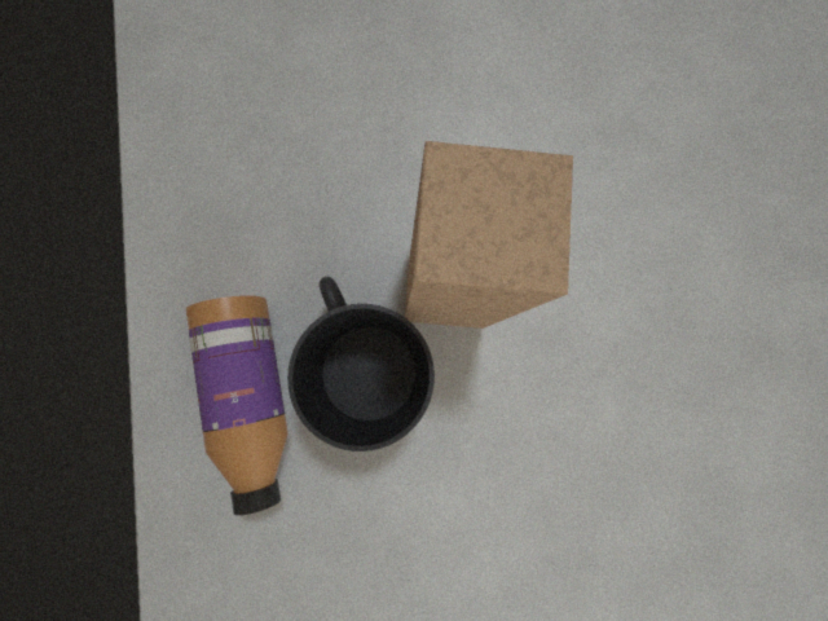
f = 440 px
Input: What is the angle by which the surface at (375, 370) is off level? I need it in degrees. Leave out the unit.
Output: 0
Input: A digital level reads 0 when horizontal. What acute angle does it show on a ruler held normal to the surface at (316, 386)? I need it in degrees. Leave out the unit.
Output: 6
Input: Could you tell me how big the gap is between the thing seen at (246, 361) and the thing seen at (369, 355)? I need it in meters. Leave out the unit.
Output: 0.020
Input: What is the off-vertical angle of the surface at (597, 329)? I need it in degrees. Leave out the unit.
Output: 90
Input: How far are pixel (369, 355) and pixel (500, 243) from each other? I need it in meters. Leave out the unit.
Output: 0.178
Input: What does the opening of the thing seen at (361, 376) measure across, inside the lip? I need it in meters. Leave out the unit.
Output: 0.078
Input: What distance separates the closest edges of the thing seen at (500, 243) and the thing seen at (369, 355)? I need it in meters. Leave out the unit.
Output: 0.005
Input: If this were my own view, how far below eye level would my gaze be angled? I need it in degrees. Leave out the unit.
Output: 83
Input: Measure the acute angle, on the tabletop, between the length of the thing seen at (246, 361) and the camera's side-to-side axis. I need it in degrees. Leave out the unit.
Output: 79
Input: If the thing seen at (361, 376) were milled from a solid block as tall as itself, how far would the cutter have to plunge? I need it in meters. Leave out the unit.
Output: 0.076
